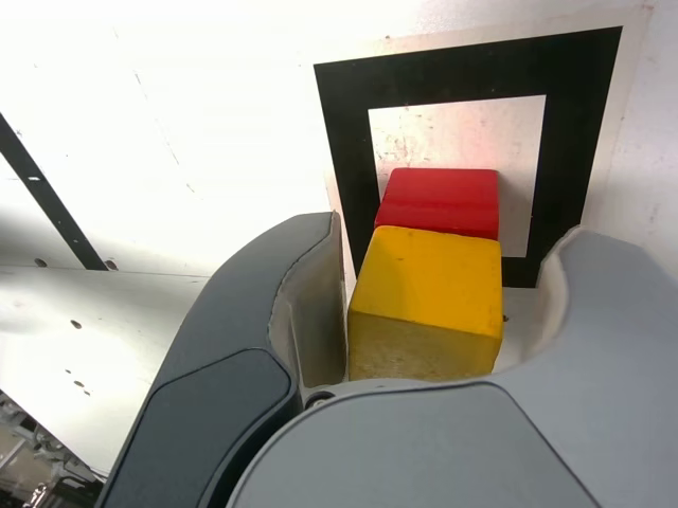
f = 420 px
Q: Depth of point column 663, row 170 from the viewer?
A: I'd estimate 14.3 centimetres.
Q: What is the depth value of point column 295, row 127?
A: Close to 16.9 centimetres.
Q: Compute the depth of point column 42, row 446 in camera coordinates.
A: 287.7 centimetres from the camera.
Q: Between point column 295, row 127 and point column 455, row 174, what's the distance?
A: About 6.7 centimetres.
Q: Estimate the real-world distance between point column 259, row 95 and point column 42, row 446.
A: They're about 366.8 centimetres apart.
Q: the depth at point column 259, row 95?
A: Estimated at 16.4 centimetres.
